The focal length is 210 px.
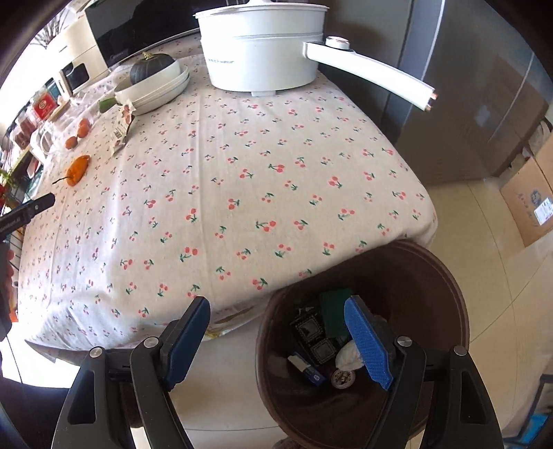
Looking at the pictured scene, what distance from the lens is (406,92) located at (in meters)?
0.19

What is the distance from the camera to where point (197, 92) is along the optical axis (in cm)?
32.7

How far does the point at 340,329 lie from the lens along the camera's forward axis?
0.35m

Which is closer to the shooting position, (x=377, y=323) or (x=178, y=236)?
(x=377, y=323)

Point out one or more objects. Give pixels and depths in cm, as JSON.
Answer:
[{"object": "green sponge", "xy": [333, 311], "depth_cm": 36.7}, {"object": "white tissue", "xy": [349, 355], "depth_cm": 33.4}, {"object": "brown trash bin", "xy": [431, 283], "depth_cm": 21.9}]

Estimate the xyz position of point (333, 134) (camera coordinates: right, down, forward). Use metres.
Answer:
(0.075, -0.146, 0.253)

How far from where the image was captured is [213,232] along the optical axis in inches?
7.63

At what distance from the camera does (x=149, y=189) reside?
0.22 meters

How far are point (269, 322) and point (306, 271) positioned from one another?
6.1cm

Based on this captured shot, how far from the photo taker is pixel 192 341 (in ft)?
0.28

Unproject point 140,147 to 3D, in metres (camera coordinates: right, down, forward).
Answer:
(-0.220, -0.153, 0.263)

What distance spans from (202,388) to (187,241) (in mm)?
417

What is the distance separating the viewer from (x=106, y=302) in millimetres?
163

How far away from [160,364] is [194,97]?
0.43 metres

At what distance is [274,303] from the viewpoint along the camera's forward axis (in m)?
0.19

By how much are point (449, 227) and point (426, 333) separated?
1.526 feet

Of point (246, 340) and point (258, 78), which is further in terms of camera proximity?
point (246, 340)

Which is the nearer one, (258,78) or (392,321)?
(258,78)
